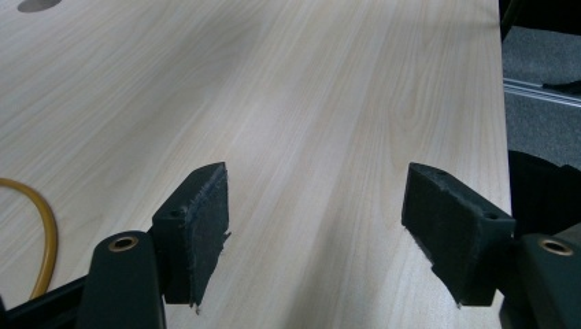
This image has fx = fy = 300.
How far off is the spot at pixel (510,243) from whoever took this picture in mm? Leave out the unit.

70

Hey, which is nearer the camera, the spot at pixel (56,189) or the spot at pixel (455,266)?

spot at pixel (455,266)

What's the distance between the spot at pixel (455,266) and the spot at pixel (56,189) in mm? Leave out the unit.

235

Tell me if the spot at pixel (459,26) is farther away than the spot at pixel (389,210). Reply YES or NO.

YES.

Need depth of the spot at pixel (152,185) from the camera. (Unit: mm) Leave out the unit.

199

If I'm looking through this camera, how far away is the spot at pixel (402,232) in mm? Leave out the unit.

177

